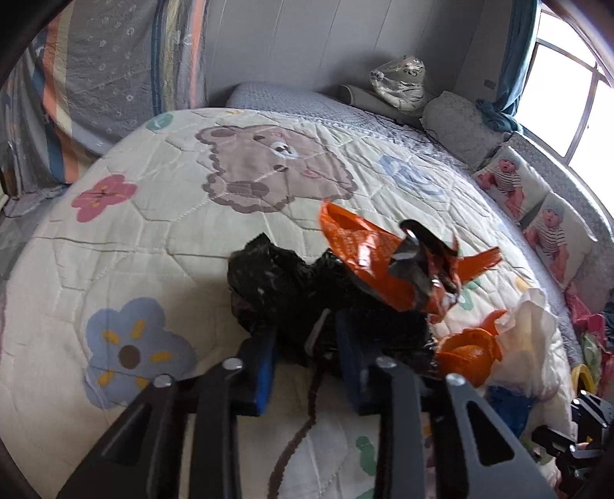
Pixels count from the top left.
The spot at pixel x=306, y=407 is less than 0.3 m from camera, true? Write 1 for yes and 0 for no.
1

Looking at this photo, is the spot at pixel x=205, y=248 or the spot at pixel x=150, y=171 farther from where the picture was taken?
The spot at pixel x=150, y=171

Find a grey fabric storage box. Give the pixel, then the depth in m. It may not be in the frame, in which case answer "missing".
missing

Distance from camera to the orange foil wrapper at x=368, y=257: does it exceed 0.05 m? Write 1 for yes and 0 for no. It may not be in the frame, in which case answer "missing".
1

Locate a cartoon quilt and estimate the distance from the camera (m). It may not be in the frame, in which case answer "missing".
x=153, y=238, 0.154 m

